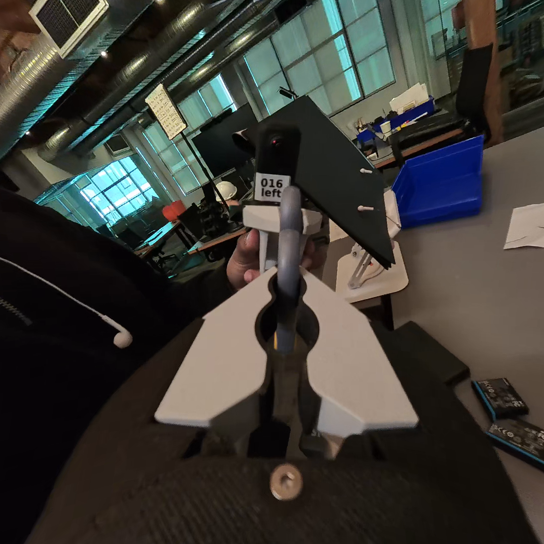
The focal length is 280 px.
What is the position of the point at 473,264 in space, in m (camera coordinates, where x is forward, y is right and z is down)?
(0.528, 0.405, -0.014)

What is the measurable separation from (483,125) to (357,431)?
2997mm

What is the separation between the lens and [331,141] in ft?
2.018

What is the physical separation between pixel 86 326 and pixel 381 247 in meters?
0.404

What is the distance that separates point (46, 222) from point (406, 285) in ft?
1.983

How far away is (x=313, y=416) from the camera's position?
0.237 ft

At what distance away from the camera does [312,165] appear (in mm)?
470

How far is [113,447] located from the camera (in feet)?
0.191

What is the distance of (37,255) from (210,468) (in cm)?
34.8

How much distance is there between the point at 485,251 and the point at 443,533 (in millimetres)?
652

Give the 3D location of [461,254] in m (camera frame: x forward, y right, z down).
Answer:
(0.569, 0.409, -0.037)

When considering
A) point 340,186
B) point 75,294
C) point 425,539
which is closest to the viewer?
point 425,539

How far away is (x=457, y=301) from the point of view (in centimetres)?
47.6

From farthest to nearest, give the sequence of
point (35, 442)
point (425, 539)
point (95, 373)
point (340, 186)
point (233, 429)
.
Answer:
point (340, 186) > point (95, 373) > point (35, 442) > point (233, 429) > point (425, 539)

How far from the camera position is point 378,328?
8.9 centimetres

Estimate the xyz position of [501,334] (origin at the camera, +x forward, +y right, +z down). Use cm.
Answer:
(38.7, 34.7, 9.5)

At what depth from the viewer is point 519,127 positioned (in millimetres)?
3152

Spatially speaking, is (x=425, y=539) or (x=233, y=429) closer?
(x=425, y=539)

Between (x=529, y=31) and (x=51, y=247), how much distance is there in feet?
24.605

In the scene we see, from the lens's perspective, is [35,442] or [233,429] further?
[35,442]

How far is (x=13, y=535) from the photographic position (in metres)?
0.180

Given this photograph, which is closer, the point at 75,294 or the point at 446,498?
the point at 446,498

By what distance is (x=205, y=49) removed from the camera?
17.011 feet
